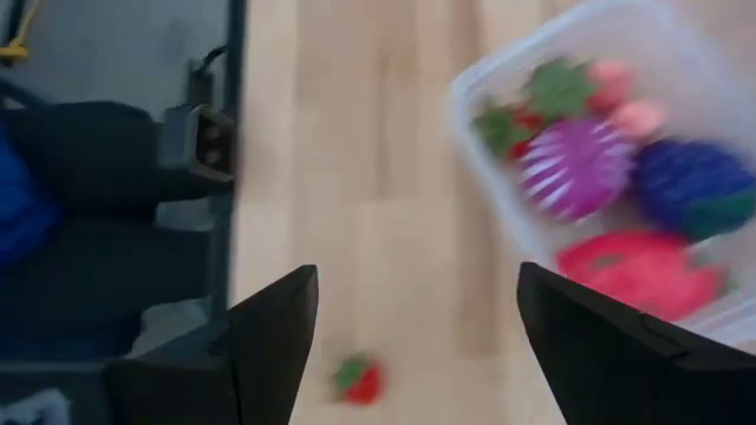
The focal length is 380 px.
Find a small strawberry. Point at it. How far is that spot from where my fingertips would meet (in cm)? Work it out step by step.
Where the fingertips would meet: at (416, 280), depth ≈ 10.9 cm
Small strawberry: at (358, 378), depth ≈ 22.2 cm
Ahead = object depth − fingertip depth = 22.2 − 10.9 = 11.3 cm
Right of the fingertips ≈ -2.3 cm
Down from the fingertips ≈ 7.7 cm
Distance = √(ahead² + right² + down²) = √(11.3² + (-2.3)² + 7.7²) = 13.9 cm
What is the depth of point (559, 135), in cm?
20.2
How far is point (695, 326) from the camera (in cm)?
17.5
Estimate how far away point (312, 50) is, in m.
0.289
